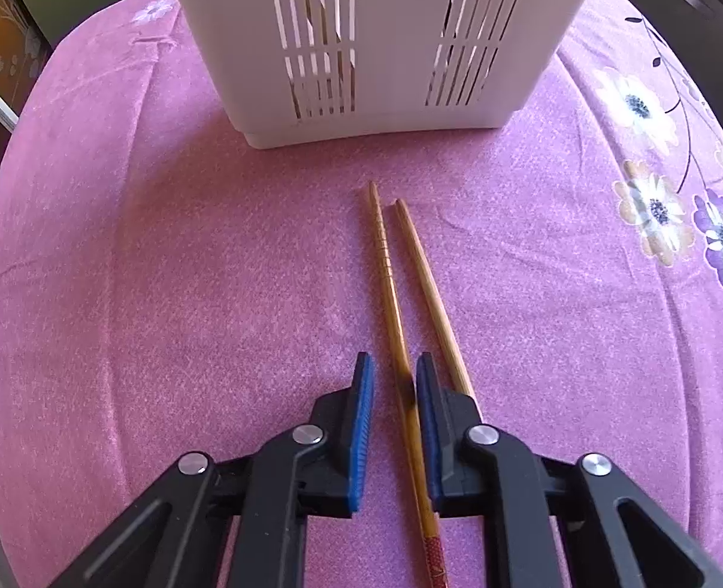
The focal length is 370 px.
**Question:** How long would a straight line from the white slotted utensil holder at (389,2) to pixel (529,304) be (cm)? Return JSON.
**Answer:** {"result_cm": 12.4}

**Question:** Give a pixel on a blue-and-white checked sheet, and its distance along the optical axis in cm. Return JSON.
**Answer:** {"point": null, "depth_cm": null}

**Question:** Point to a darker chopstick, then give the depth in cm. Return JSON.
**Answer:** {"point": [396, 337], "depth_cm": 13.5}

